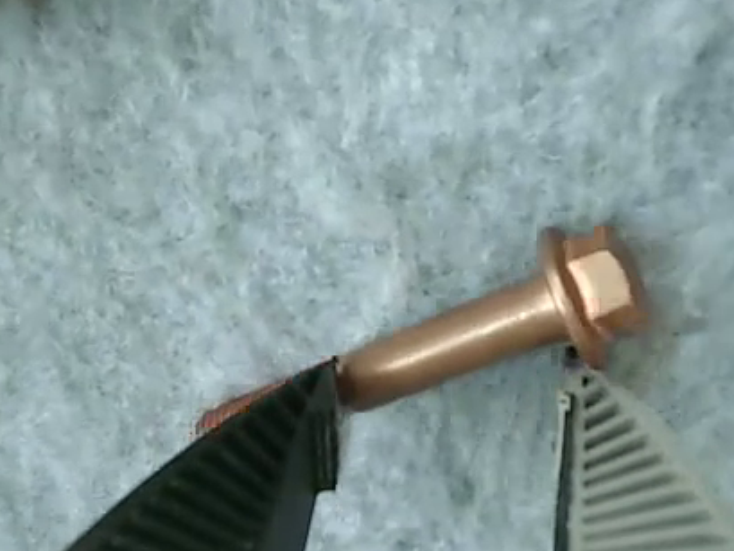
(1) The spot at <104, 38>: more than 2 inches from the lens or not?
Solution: Yes.
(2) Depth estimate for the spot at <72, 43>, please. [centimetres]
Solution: Around 10.2 centimetres.
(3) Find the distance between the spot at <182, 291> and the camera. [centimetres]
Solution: Around 11.6 centimetres.
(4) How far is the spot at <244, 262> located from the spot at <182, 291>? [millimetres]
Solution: Around 11 millimetres.
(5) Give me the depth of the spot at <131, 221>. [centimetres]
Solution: Around 11.2 centimetres.
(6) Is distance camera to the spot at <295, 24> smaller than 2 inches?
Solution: No.
